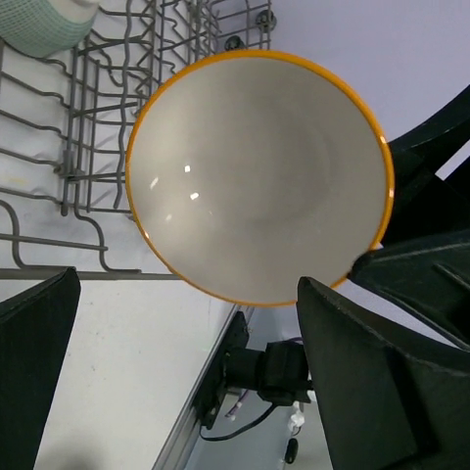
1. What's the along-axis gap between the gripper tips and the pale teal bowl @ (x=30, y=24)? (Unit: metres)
0.210 m.
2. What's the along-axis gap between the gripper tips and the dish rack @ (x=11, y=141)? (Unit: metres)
0.160 m.
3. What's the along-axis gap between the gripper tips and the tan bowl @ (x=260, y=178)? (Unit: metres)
0.054 m.
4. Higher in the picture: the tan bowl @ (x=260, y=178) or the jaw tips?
The tan bowl @ (x=260, y=178).
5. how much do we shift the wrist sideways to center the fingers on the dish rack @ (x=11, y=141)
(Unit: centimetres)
14.3 cm left.
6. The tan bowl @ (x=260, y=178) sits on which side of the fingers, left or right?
Right.
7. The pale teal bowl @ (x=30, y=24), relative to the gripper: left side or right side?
Left.
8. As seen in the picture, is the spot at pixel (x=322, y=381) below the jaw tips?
Yes.
